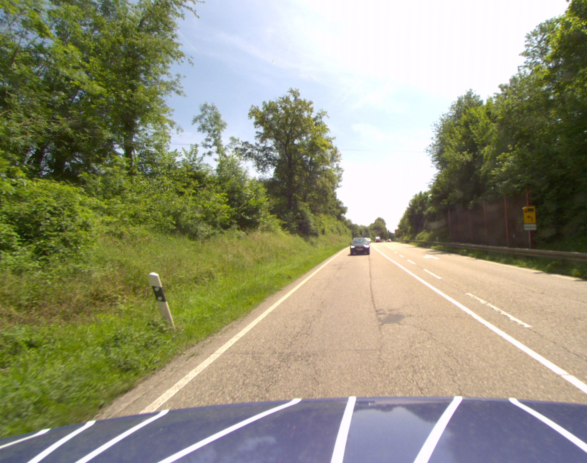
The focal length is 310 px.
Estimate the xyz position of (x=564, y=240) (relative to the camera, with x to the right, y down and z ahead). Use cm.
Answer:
(1424, 46, 1404)

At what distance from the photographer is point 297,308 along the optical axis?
7584mm

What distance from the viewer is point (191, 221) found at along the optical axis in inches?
668

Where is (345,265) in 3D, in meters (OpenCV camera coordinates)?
(3.29, 2.03, 18.42)

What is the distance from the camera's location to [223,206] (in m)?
20.6

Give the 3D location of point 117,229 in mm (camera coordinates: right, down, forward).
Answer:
(-5452, -43, 11388)

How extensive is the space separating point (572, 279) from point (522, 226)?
9.35 m

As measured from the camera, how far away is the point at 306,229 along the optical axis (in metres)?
41.1

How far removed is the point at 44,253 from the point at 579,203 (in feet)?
67.6

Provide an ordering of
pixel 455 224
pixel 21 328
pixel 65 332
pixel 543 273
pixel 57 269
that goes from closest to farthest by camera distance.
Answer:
pixel 21 328 < pixel 65 332 < pixel 57 269 < pixel 543 273 < pixel 455 224

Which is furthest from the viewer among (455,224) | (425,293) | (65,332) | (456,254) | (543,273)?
(455,224)

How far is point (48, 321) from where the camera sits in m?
6.49

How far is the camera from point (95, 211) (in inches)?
505

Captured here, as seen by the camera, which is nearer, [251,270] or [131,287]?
[131,287]

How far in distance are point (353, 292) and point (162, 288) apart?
5.39 metres

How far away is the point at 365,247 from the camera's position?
1093 inches

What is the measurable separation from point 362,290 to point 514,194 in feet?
48.6

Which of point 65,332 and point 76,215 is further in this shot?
point 76,215

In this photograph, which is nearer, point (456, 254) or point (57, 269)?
point (57, 269)

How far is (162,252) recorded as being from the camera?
39.9ft

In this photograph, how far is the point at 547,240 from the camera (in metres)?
15.2

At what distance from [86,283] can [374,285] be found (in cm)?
744

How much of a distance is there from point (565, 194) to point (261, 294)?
1693 cm
